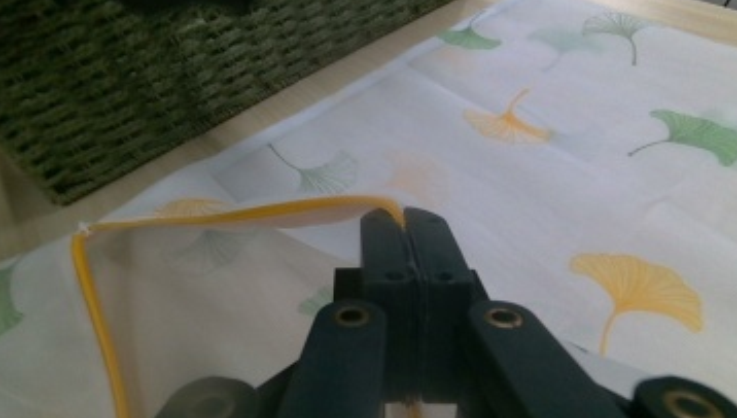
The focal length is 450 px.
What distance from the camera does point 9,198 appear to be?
0.29m

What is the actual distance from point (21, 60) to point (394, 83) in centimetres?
22.2

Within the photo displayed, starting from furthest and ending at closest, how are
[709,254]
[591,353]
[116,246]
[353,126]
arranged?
[353,126]
[116,246]
[709,254]
[591,353]

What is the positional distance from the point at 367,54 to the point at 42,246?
26.1cm

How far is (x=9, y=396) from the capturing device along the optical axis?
0.20 m

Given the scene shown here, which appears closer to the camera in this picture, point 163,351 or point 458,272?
point 458,272

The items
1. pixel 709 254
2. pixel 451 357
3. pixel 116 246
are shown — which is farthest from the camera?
pixel 116 246

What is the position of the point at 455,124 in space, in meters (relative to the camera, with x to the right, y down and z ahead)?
(0.056, -0.054, 0.291)

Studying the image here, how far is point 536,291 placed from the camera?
207mm

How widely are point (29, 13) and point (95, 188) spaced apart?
107mm

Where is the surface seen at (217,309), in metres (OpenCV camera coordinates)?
(-0.075, 0.050, 0.218)

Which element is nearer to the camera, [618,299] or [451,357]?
[451,357]

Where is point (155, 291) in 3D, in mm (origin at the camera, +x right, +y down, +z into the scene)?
(-111, 43, 229)

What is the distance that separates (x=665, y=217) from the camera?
226 millimetres

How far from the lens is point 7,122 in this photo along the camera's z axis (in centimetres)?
23.8

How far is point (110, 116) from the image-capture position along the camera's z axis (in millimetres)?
268

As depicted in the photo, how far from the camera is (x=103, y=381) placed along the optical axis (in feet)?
0.65

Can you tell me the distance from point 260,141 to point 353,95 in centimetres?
7.5

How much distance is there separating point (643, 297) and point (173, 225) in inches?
9.63

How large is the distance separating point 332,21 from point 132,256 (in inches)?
8.41

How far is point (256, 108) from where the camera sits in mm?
326

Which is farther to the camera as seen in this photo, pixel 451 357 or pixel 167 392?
pixel 167 392

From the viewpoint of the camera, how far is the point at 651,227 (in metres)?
0.22
